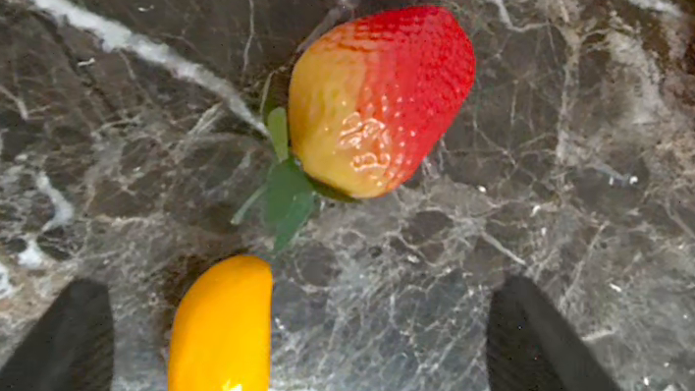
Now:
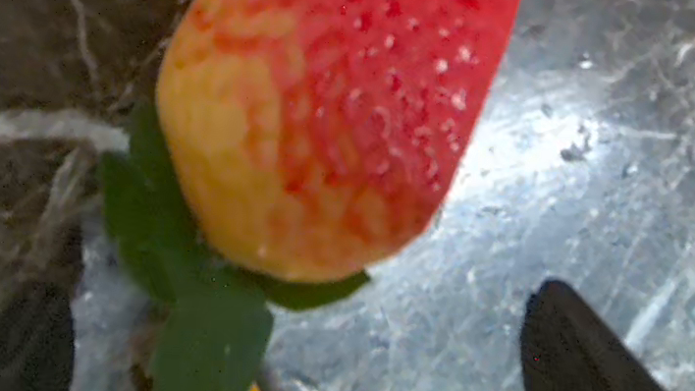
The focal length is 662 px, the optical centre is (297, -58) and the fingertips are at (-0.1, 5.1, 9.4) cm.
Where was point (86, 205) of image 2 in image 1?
[212, 137]
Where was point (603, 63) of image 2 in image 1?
[491, 193]
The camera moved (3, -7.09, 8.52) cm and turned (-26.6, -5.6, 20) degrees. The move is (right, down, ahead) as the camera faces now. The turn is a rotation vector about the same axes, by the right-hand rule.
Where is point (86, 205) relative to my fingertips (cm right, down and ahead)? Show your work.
Match in image 1: (212, 137)
Lens distortion: small
With the camera's turn undone = (212, 137) rotated by (26.6, 5.6, -20) degrees = (295, -166)
Disparity in y = -166 - 205 = -371 px
Pixels from centre = -166 - (-58) = -108 px
Depth = (focal length * move down - pixels from centre * move ahead) / disparity = (662 * (-7.09) - (-108) * 8.52) / (-371) = (-4693.58 - (-920.16)) / (-371) = -3773.42 / (-371) = 10.2 cm
Right of the camera ≈ -3.2 cm
Down from the camera ≈ 3.8 cm
Offset = (right, down, depth) - fingertips = (-3.2, 3.8, 10.2) - (-0.1, 5.1, 9.4) = (-3.1, -1.3, 0.8) cm
Would the fingertips close on that exact spot? maybe
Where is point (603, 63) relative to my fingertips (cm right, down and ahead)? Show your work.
Match in image 1: (491, 193)
Lens distortion: small
With the camera's turn undone = (491, 193) rotated by (26.6, 5.6, -20) degrees = (576, -209)
Disparity in y = -209 - 63 = -272 px
Pixels from centre = -209 - (-58) = -151 px
Depth = (focal length * move down - pixels from centre * move ahead) / disparity = (662 * (-7.09) - (-151) * 8.52) / (-272) = (-4693.58 - (-1286.52)) / (-272) = -3407.06 / (-272) = 12.5 cm
Right of the camera ≈ 5.8 cm
Down from the camera ≈ 2.1 cm
Offset = (right, down, depth) - fingertips = (5.8, 2.1, 12.5) - (-0.1, 5.1, 9.4) = (5.9, -3.0, 3.1) cm
Would the fingertips close on that exact spot? no
